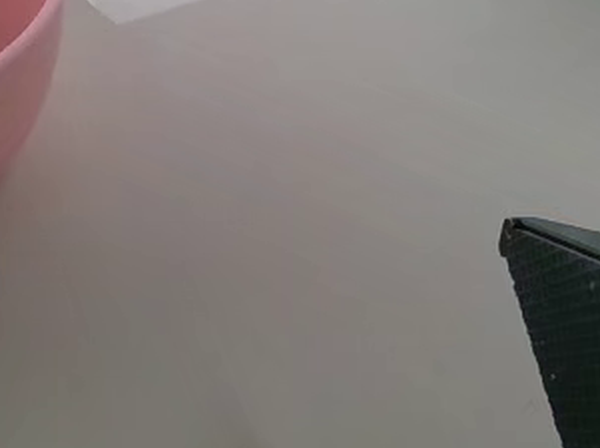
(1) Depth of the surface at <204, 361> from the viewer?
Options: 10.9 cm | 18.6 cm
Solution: 18.6 cm
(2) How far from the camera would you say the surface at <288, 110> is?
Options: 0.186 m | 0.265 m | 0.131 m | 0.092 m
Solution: 0.265 m
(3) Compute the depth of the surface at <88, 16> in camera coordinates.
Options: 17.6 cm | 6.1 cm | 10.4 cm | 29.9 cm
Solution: 29.9 cm
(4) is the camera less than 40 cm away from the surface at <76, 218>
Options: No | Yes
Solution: Yes
